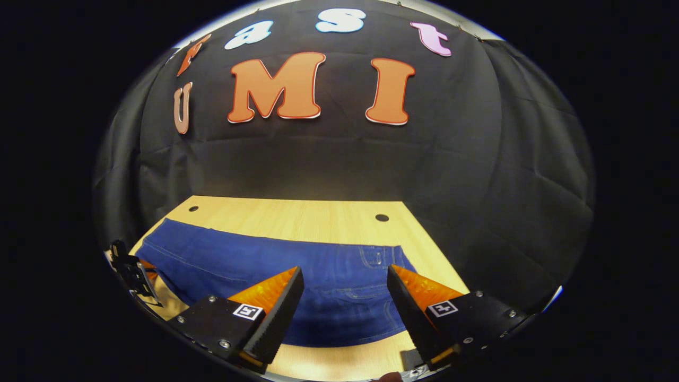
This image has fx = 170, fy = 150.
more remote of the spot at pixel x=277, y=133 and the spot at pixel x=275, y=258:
The spot at pixel x=277, y=133.
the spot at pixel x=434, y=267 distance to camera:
36 centimeters.
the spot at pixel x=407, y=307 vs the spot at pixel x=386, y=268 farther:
The spot at pixel x=386, y=268.
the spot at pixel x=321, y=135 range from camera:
54 centimeters.
